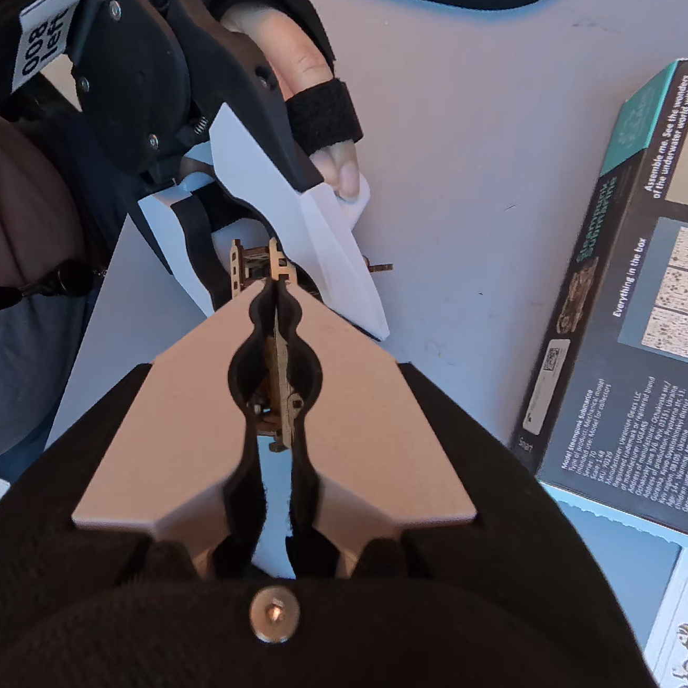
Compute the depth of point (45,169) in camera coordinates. 32.2 centimeters
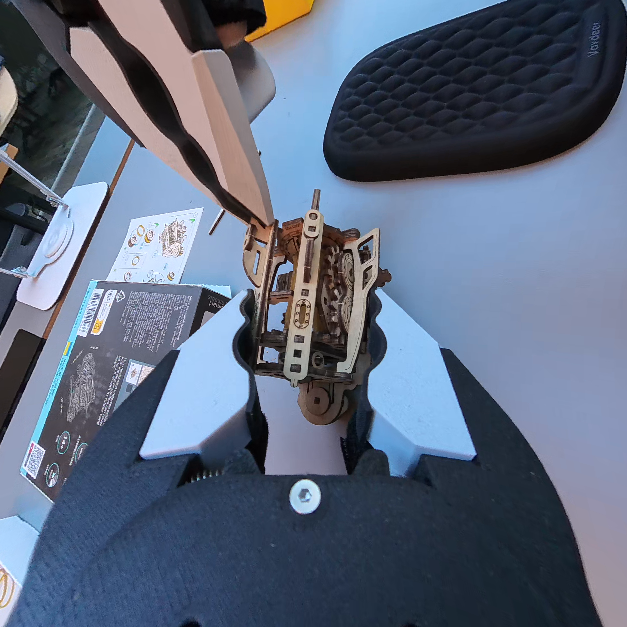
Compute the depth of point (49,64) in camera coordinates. 339.8 centimeters
